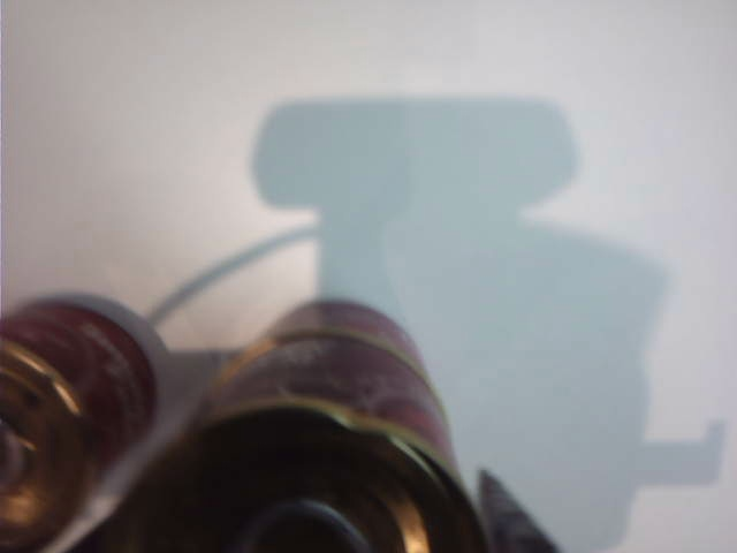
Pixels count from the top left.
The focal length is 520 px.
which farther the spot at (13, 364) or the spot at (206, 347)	the spot at (206, 347)
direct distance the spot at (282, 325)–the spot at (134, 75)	7 cm
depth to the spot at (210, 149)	14 cm
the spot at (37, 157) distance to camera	14 cm
